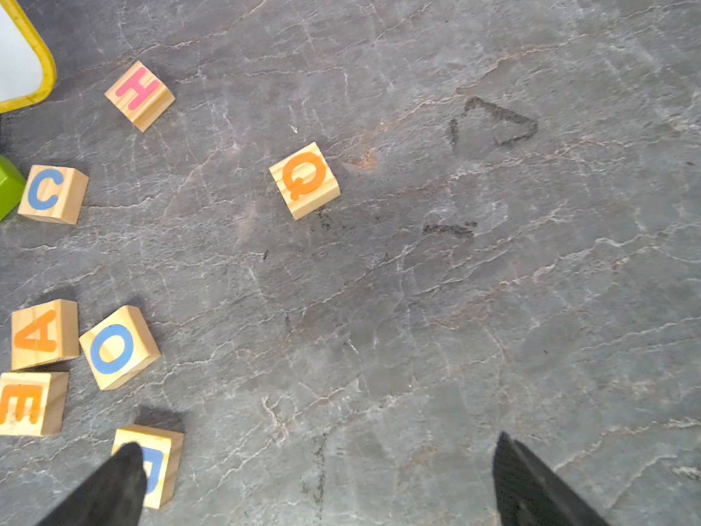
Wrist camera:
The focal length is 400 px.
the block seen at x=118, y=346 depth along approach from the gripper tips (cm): 10.2
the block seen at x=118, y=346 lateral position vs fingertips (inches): left 4.2
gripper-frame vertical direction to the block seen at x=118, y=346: down
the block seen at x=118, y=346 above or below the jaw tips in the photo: above
